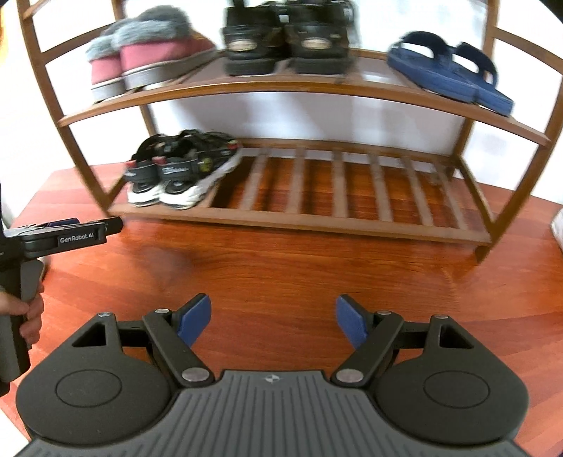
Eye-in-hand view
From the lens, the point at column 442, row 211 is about 426 millimetres away.
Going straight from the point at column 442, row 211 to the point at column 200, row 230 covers 449 millimetres.
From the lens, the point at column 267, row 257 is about 390 millimetres away.
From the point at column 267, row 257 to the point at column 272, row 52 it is 279 millimetres.
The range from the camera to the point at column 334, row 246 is 395 millimetres.
